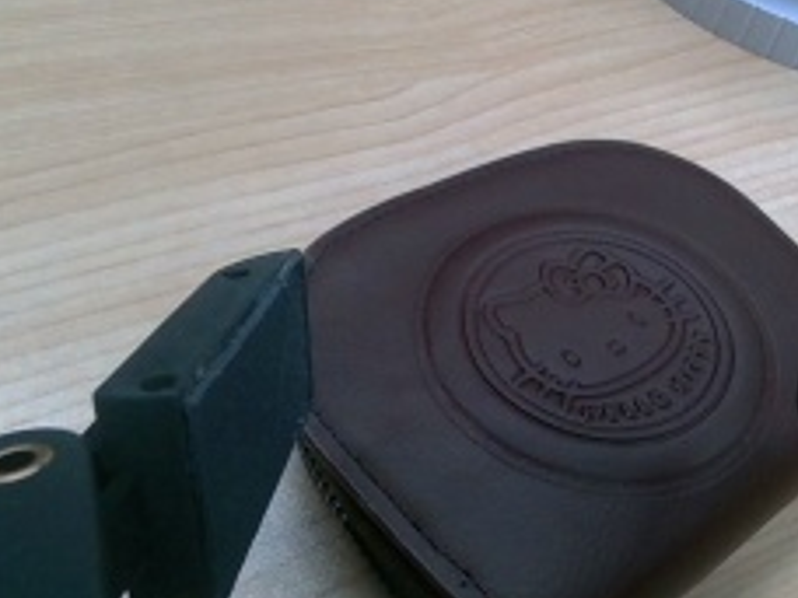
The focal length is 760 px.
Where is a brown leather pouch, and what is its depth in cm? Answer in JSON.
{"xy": [558, 442], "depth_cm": 12.1}
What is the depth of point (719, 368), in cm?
13.5
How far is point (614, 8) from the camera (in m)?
0.27
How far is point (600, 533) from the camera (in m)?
0.11
